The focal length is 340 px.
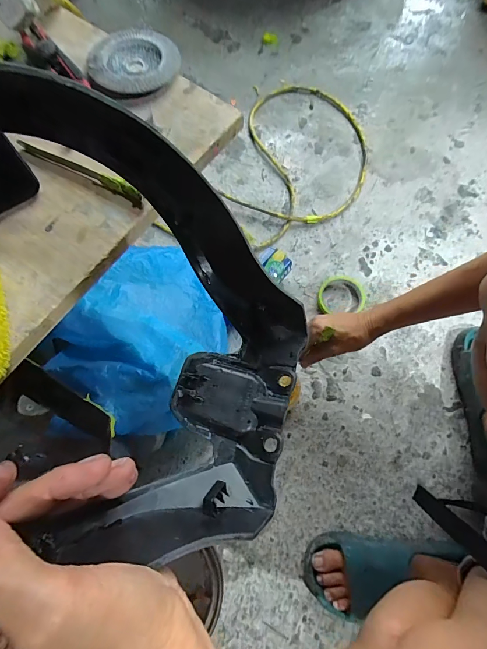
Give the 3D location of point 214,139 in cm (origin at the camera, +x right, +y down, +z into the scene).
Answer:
(-2.9, -18.5, 33.8)

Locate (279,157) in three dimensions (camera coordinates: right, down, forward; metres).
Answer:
(0.084, -0.392, 0.791)

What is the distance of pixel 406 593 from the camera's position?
317 millimetres

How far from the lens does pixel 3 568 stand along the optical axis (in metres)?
0.110

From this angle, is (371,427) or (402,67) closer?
(371,427)

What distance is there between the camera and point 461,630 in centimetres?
25.9

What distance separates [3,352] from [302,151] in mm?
756

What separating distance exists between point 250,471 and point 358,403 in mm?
458

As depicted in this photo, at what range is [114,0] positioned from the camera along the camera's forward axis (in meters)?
0.945

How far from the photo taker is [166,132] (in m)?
0.342

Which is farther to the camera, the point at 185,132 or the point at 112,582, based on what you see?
the point at 185,132

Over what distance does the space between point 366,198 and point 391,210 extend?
0.060m

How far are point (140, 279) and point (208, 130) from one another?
1.023 feet

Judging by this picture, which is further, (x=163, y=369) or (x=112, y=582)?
(x=163, y=369)

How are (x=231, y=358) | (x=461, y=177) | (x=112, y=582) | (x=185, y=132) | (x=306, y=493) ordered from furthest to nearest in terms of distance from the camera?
(x=461, y=177) > (x=306, y=493) > (x=185, y=132) > (x=231, y=358) > (x=112, y=582)

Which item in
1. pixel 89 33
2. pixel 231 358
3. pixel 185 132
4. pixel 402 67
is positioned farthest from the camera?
pixel 402 67

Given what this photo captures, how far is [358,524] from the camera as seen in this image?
0.565 m

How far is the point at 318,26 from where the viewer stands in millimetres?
919

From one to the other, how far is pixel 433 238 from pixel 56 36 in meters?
0.713

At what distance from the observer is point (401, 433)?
0.608 metres

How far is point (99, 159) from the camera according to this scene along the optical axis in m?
0.188

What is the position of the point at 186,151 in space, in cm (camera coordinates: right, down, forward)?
(-5.7, -17.3, 33.6)

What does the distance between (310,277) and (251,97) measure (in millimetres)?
510
